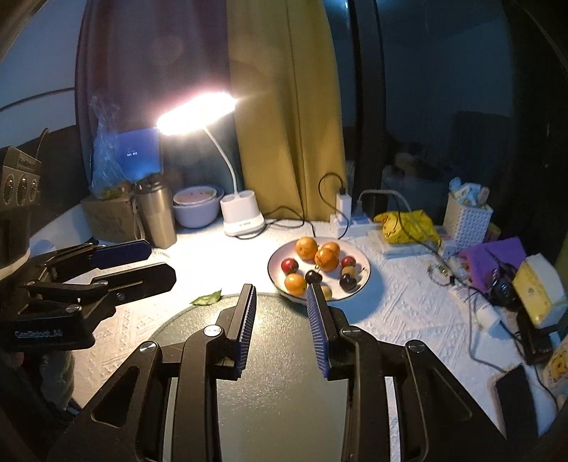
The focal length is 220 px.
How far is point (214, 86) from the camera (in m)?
0.443
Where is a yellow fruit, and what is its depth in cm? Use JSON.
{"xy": [294, 283], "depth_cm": 33.1}
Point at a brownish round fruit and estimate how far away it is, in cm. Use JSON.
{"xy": [306, 246], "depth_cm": 40.4}
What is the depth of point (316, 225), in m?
0.553
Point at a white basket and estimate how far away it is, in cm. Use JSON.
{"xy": [466, 223], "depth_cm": 35.1}
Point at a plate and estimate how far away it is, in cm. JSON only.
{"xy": [287, 251], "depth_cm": 42.4}
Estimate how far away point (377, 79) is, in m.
0.404
